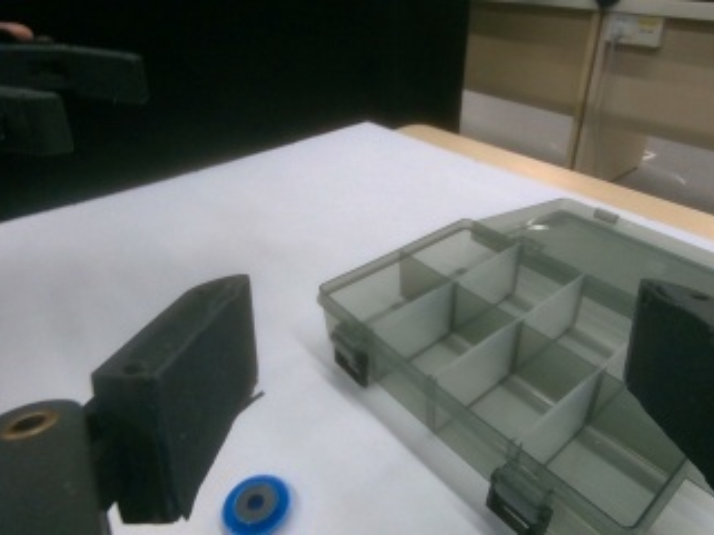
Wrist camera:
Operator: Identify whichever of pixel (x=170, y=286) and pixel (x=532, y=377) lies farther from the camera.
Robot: Pixel (x=170, y=286).
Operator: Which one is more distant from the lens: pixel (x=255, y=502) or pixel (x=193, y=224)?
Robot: Pixel (x=193, y=224).
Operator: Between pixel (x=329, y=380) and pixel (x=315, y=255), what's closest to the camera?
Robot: Pixel (x=329, y=380).
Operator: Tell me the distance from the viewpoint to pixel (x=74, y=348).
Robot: 32.3 centimeters.
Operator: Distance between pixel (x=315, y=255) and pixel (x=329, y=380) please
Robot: 14.1 centimeters.
